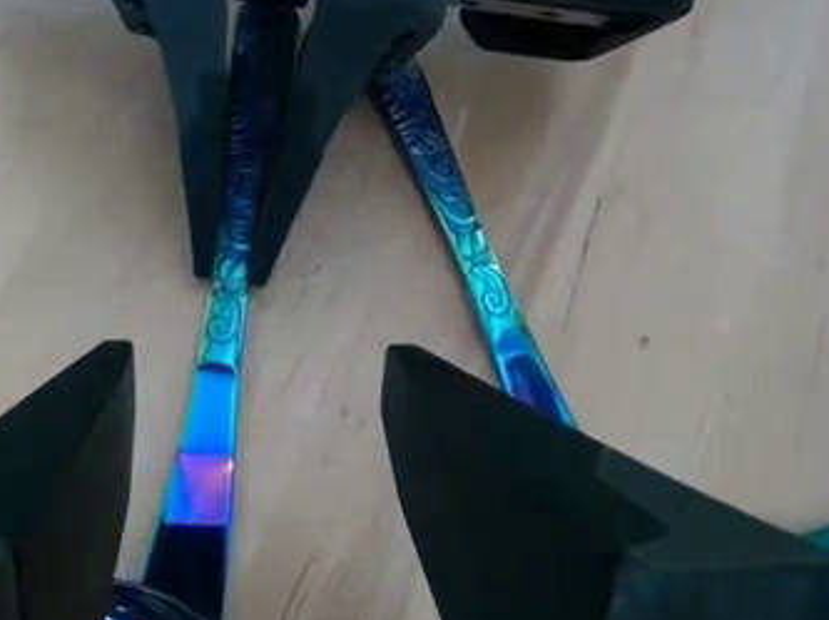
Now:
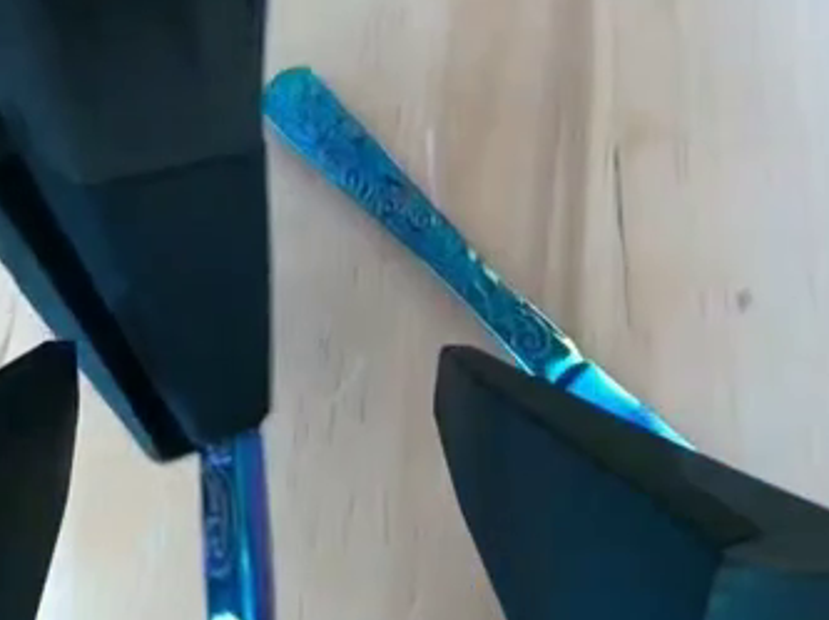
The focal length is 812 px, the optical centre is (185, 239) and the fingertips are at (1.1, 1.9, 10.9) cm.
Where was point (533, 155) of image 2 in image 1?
[541, 165]
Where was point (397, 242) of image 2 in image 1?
[410, 175]
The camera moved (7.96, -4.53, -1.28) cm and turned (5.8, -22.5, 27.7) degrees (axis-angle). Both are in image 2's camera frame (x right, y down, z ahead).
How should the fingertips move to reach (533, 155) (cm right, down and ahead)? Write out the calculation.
Match in image 1: (541, 165)
Lens distortion: small
Without the rotation = (541, 165) rotated by (-5.8, 22.5, -27.7) degrees = (915, -54)
Shift in x = 915 − 533 = 382 px
Pixels from centre = 915 − 185 = 730 px
Depth = (focal length × move right − pixels from centre × move ahead) / shift = (812 × 7.96 − 730 × (-1.28)) / 382 = (6463.52 − (-934.4)) / 382 = 7397.92 / 382 = 19.4 cm
Right of the camera = (x − centre x) × depth / focal length = (533 − 185) × 19.4 / 812 = 8.3 cm
Down from the camera = (y − centre y) × depth / focal length = (155 − 239) × 19.4 / 812 = -2.0 cm
From the fingertips = (right, down, depth) − fingertips = (8.3, -2.0, 19.4) − (1.1, 1.9, 10.9) = (7.2, -3.9, 8.5) cm
Between the fingers? no
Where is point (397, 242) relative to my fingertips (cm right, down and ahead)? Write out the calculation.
Match in image 1: (410, 175)
Lens distortion: small
Without the rotation = (410, 175) rotated by (-5.8, 22.5, -27.7) degrees = (747, 48)
Shift in x = 747 − 397 = 350 px
Pixels from centre = 747 − 185 = 562 px
Depth = (focal length × move right − pixels from centre × move ahead) / shift = (812 × 7.96 − 562 × (-1.28)) / 350 = (6463.52 − (-719.36)) / 350 = 7182.88 / 350 = 20.5 cm
Right of the camera = (x − centre x) × depth / focal length = (397 − 185) × 20.5 / 812 = 5.4 cm
Down from the camera = (y − centre y) × depth / focal length = (242 − 239) × 20.5 / 812 = 0.1 cm
From the fingertips = (right, down, depth) − fingertips = (5.4, 0.1, 20.5) − (1.1, 1.9, 10.9) = (4.3, -1.8, 9.6) cm
Between the fingers? no
